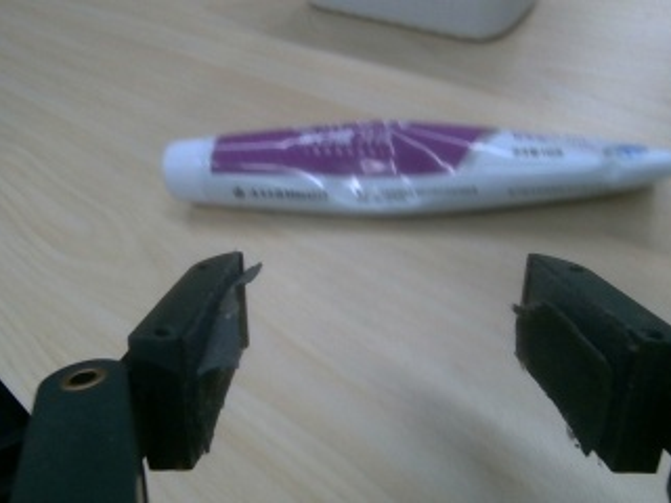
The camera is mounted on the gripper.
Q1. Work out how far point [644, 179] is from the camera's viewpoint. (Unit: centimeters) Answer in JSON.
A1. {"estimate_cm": 15.1}

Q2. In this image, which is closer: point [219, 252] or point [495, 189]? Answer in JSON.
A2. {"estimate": "point [495, 189]"}

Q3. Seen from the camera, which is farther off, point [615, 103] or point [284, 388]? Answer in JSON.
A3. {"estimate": "point [615, 103]"}

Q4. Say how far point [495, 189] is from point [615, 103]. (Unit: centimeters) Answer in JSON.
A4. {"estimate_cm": 9.3}

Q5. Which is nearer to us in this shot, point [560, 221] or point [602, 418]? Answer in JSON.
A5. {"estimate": "point [602, 418]"}

